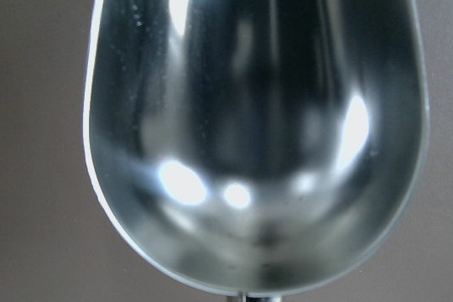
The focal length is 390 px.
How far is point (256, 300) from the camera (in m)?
0.106
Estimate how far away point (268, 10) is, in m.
0.131
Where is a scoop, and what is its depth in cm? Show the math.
Pixel: (255, 134)
Edge pixels: (98, 197), (408, 197)
Size in pixels = 408 - 98 = 310 px
Real size ≈ 10.9 cm
Distance = focal length · real size / size in pixels = 390 · 10.9 / 310 = 13.7 cm
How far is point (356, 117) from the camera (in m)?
0.136
